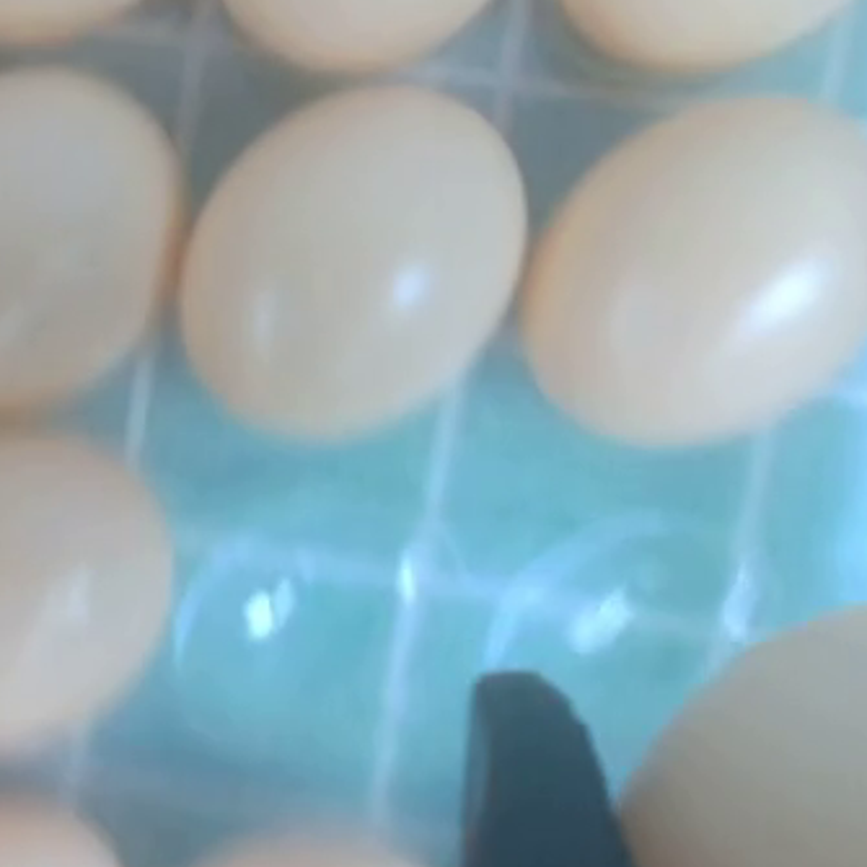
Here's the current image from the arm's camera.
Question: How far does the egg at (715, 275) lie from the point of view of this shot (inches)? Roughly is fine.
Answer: Approx. 8 inches

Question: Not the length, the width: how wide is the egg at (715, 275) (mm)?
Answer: Approx. 52 millimeters

